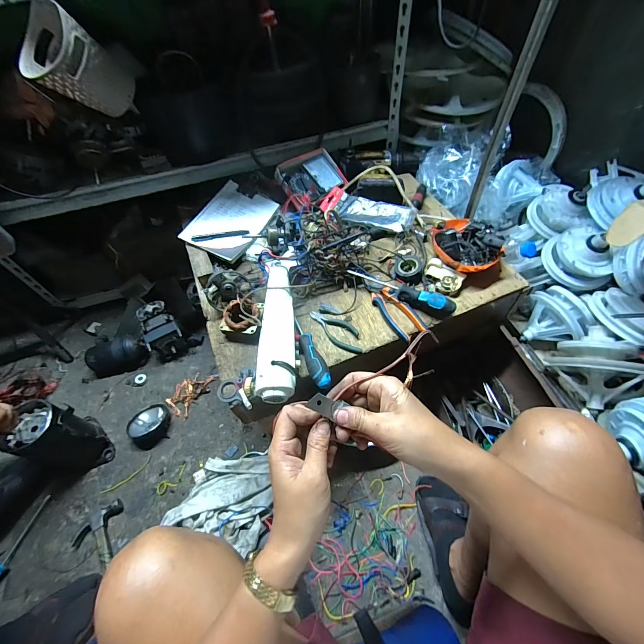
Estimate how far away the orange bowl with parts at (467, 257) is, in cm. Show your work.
Edge pixels: (433, 250), (504, 250)
Physical size parallel to the image plane ≈ 15.1 cm
Size in the image = 504 - 433 = 71 px
Focal length ≈ 320 px
Distance = focal length * physical size / size in the image = 320 * 15.1 / 71 = 68.1 cm
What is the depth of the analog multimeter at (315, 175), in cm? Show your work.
Edge pixels: (283, 191), (334, 161)
Physical size parallel to the image plane ≈ 15.5 cm
Size in the image = sqrt((334 - 283)^2 + (191 - 161)^2) = 59 px
Distance = focal length * physical size / size in the image = 320 * 15.5 / 59 = 84.1 cm
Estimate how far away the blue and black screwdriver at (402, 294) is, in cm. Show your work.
Edge pixels: (347, 269), (452, 314)
Physical size parallel to the image plane ≈ 23.1 cm
Size in the image = sqrt((452 - 347)^2 + (314 - 269)^2) = 114 px
Distance = focal length * physical size / size in the image = 320 * 23.1 / 114 = 64.8 cm
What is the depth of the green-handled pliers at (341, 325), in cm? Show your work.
Edge pixels: (311, 318), (361, 348)
Physical size parallel to the image plane ≈ 11.5 cm
Size in the image = sqrt((361 - 311)^2 + (348 - 318)^2) = 58 px
Distance = focal length * physical size / size in the image = 320 * 11.5 / 58 = 63.4 cm
